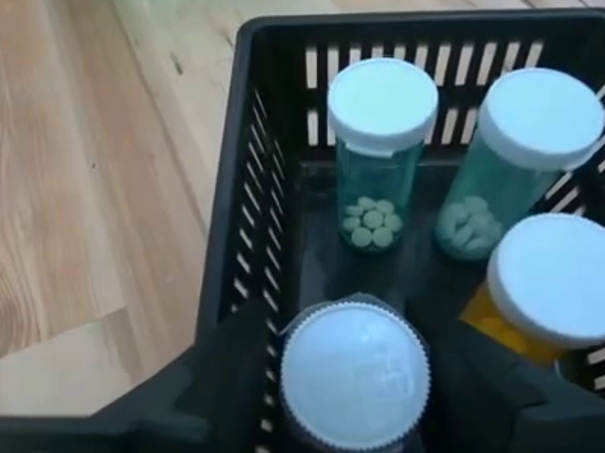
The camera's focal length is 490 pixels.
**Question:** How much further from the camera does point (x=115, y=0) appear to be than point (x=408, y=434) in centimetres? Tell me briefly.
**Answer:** Point (x=115, y=0) sits 17.4 centimeters further back.

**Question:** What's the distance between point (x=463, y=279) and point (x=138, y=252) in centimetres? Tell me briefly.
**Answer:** Close to 11.4 centimeters.

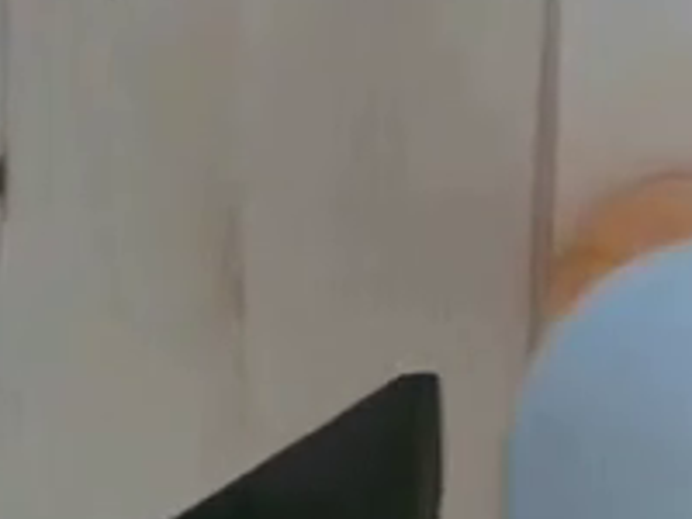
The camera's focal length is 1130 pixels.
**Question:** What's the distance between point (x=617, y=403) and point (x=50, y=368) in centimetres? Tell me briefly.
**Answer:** Close to 10.4 centimeters.

